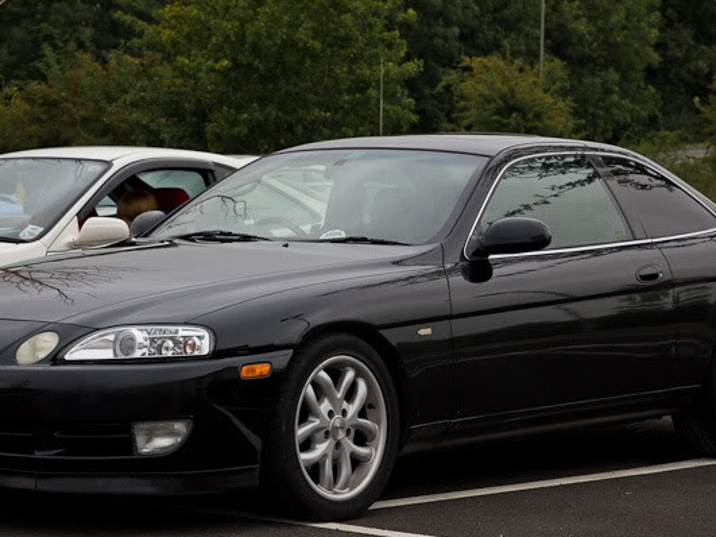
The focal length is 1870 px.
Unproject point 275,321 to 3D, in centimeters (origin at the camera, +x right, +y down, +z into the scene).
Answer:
(-30, 19, 678)

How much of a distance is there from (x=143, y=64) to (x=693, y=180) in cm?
1724

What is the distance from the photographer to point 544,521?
23.2 ft

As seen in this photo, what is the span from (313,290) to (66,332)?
941 millimetres

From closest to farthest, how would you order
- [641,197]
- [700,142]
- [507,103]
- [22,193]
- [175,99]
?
[641,197] < [22,193] < [700,142] < [175,99] < [507,103]

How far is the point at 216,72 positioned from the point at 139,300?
105ft

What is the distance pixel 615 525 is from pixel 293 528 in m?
1.22

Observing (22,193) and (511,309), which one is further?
(22,193)

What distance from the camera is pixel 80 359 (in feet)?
21.5

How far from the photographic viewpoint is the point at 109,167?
1058 centimetres

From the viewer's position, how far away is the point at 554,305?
25.7ft

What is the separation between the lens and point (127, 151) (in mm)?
10880

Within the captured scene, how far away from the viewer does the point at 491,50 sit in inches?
2866

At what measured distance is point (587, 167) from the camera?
8.57 metres

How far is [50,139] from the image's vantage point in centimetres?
4527

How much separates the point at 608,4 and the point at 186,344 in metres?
70.3

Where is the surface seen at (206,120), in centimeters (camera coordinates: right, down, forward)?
(-319, -312, 3939)

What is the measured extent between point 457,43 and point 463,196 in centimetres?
6284

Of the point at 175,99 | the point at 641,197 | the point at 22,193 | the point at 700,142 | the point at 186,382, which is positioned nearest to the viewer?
the point at 186,382

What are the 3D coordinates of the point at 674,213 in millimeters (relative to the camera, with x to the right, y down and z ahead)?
(1497, -258, 8839)

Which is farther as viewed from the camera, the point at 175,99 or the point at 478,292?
the point at 175,99

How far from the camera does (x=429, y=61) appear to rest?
7063cm

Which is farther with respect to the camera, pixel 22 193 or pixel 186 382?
pixel 22 193
